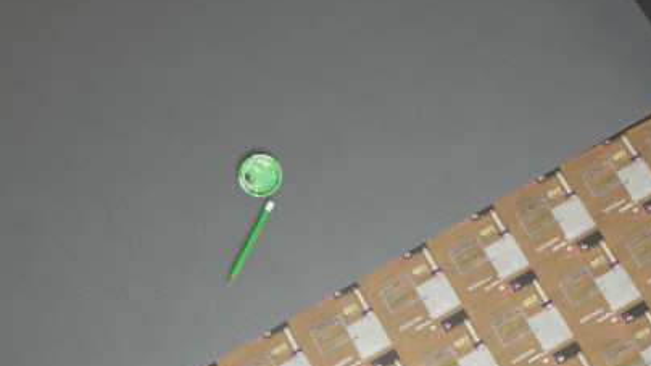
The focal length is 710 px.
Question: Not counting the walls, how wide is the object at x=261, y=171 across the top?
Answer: 57 millimeters

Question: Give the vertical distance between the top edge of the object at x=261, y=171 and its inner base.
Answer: 8 millimeters

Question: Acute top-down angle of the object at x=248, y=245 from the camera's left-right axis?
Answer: 63 degrees

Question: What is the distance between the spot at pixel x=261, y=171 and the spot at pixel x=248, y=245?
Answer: 110 millimeters

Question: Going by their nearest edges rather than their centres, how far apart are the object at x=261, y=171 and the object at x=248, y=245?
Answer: 9 millimeters

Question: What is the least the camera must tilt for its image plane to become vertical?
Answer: 81 degrees

